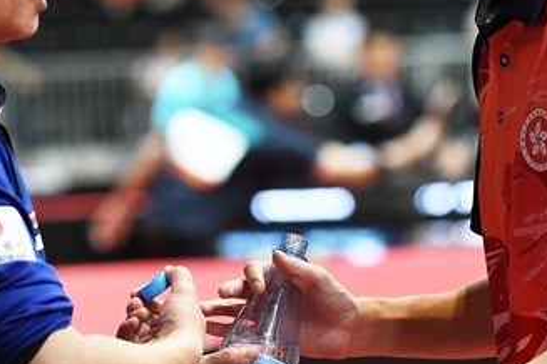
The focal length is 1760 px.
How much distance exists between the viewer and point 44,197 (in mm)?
11555

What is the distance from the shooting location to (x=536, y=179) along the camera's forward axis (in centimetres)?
245

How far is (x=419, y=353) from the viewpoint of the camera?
2919 millimetres

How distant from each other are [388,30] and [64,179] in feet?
11.5

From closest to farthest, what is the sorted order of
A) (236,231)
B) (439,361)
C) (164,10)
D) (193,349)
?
(193,349) < (439,361) < (236,231) < (164,10)

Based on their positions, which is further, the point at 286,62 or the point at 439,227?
the point at 286,62

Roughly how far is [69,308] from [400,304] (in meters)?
0.76

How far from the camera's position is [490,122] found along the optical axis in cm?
256

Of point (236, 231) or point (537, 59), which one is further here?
point (236, 231)

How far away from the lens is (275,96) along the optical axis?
38.1 ft

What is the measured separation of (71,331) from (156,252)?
7.81 metres

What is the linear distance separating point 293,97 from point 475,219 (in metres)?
9.05

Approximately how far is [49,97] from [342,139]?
2.95 metres

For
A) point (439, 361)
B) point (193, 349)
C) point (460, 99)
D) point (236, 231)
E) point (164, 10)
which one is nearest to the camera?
point (193, 349)

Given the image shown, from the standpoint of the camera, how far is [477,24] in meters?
2.60

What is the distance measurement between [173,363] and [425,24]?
1329 centimetres

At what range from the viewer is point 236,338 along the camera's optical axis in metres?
2.76

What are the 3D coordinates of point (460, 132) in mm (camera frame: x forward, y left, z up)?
(12142, -1285, 340)

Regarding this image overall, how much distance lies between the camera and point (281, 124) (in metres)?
10.5

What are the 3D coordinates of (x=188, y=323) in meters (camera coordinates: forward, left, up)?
(2.49, 0.12, -0.20)

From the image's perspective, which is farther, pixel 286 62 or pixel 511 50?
pixel 286 62

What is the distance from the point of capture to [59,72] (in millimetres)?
13787

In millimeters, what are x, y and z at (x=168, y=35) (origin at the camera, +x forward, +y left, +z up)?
(13837, 831, 1154)
